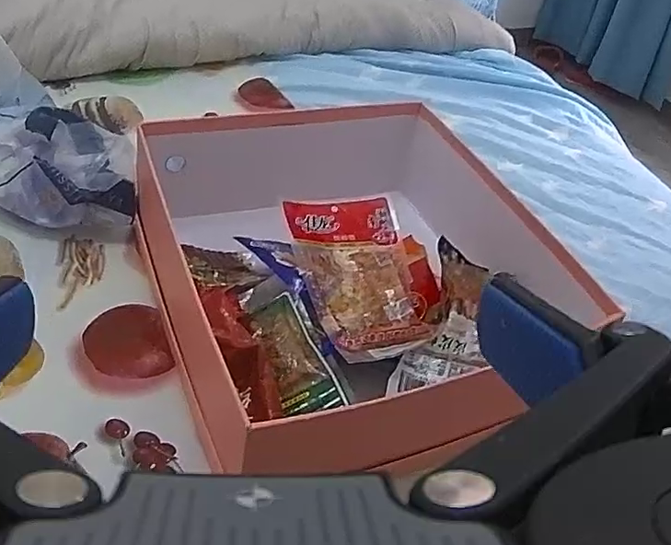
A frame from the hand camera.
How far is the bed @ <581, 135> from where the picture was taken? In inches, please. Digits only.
38.9

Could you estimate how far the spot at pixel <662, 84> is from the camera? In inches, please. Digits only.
89.9

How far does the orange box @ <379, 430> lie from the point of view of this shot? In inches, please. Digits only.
17.3

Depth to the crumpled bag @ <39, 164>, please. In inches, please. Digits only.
23.3

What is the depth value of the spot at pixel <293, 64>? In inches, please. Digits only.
38.1

